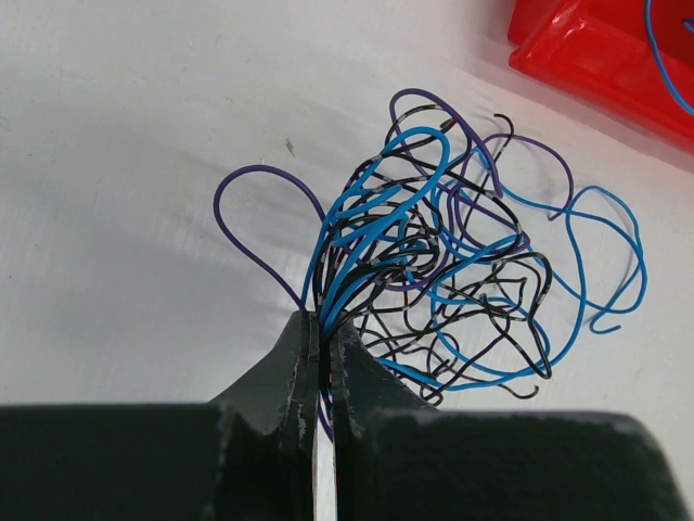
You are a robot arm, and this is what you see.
Question: How far back from the lens is the spot at pixel [170, 359] in centimeters? Format: JSON
Answer: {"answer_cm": 18}

Question: Can you tell if the spot at pixel [130, 130] is more than 10 centimetres away from the camera? Format: JSON
Answer: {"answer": true}

Question: the depth at the spot at pixel [252, 152] in centimeters? Format: JSON
Answer: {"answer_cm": 19}

Question: What's the front-to-back distance from the spot at pixel [12, 157] to the spot at pixel [364, 41], relative to the camera in centimeters? Format: JSON
Answer: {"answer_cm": 4}

Question: I want to know how far the spot at pixel [196, 94] is from the camera. (in centimeters) Format: JSON
Answer: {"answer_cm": 18}

Question: Based on this photo, what's the distance between the spot at pixel [170, 359] and the spot at pixel [7, 187] in centimeters? Format: JSON
Answer: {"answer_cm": 9}

Question: depth from camera for the spot at pixel [7, 187]
(in centimeters) Format: JSON
Answer: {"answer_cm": 16}

